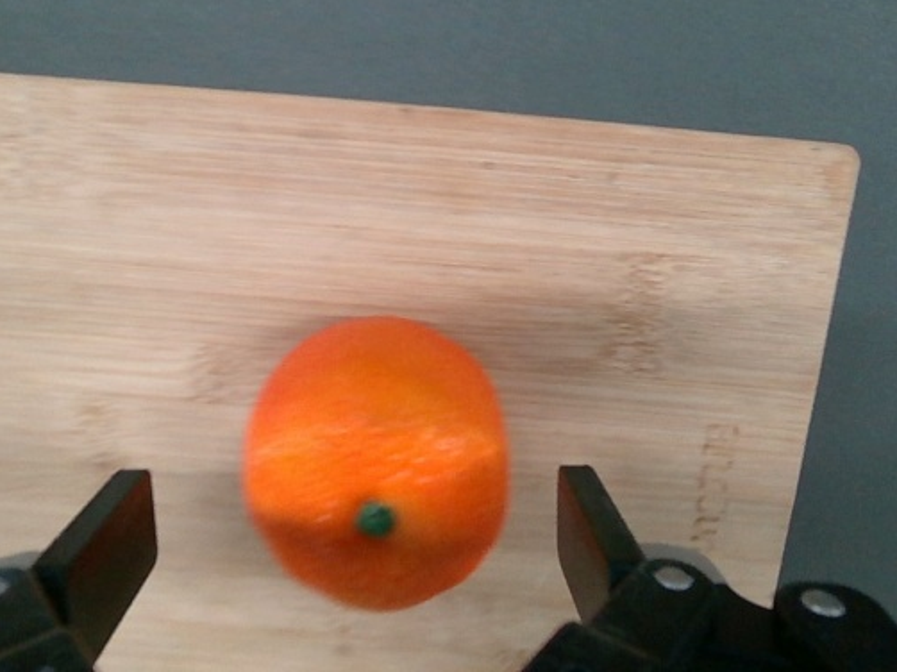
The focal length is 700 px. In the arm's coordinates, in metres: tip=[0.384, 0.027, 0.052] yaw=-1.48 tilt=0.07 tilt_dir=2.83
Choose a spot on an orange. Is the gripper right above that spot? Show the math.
Orange: at (374, 462)
Spot straight below the gripper: (358, 512)
Offset right in the picture ≈ 0.006 m
Offset up in the picture ≈ 0.020 m
Picture right, in the arm's axes = (cos(yaw), sin(yaw)) = (cos(-1.48), sin(-1.48)) = (0.091, -0.996)
Picture up, in the arm's axes = (-sin(yaw), cos(yaw)) = (0.996, 0.091)
Move = offset right · picture right + offset up · picture up = 0.006 · (0.091, -0.996) + 0.020 · (0.996, 0.091) = (0.020, -0.004) m
Target = tip + move = (0.384, 0.027) + (0.020, -0.004) = (0.404, 0.023) m
Length of the move = √(0.020² + (-0.004)²) = 0.02040 m
Lined up (within 0.02 m)? 0.02040 ≥ 0.02, so no
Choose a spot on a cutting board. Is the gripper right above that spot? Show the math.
Cutting board: at (77, 268)
Spot straight below the gripper: (358, 512)
Offset right in the picture ≈ -0.085 m
Offset up in the picture ≈ 0.053 m
Picture right, in the arm's axes = (cos(yaw), sin(yaw)) = (cos(-1.48), sin(-1.48)) = (0.091, -0.996)
Picture up, in the arm's axes = (-sin(yaw), cos(yaw)) = (0.996, 0.091)
Move = offset right · picture right + offset up · picture up = -0.085 · (0.091, -0.996) + 0.053 · (0.996, 0.091) = (0.045, 0.089) m
Target = tip + move = (0.384, 0.027) + (0.045, 0.089) = (0.429, 0.116) m
Length of the move = √(0.045² + 0.089²) = 0.100 m
Lined up (within 0.02 m)? 0.100 ≥ 0.02, so no
